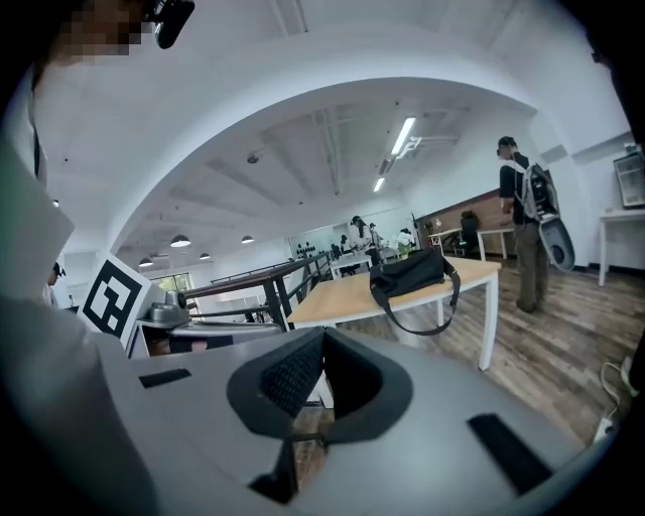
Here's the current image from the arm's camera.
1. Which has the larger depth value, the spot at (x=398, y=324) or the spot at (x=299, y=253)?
spot at (x=299, y=253)
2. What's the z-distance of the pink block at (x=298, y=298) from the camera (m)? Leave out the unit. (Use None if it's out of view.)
None
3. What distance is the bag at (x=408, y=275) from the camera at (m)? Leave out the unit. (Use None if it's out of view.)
0.68
